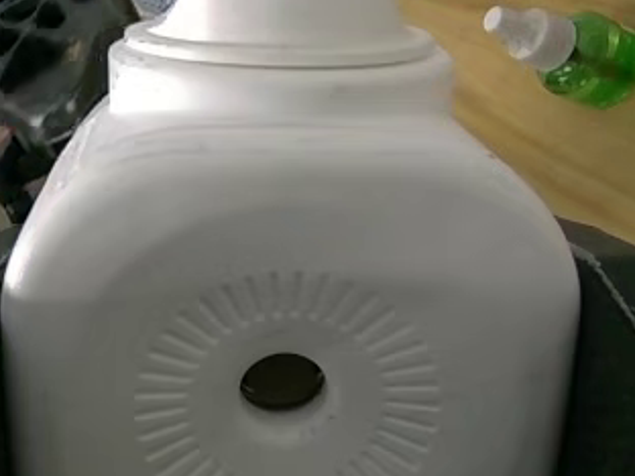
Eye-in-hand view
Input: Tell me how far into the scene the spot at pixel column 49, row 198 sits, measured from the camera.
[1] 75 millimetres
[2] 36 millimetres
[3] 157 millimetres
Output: 1
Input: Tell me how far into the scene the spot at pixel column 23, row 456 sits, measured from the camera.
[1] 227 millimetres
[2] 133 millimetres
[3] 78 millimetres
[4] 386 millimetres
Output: 3
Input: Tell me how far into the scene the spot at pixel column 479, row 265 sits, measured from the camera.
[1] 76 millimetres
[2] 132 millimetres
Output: 1
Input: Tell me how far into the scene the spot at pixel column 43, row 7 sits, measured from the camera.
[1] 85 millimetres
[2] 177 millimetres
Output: 2
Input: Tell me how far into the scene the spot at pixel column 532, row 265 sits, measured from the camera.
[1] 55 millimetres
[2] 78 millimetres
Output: 2
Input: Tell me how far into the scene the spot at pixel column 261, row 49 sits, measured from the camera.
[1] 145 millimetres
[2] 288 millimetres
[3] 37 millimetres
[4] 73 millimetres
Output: 4
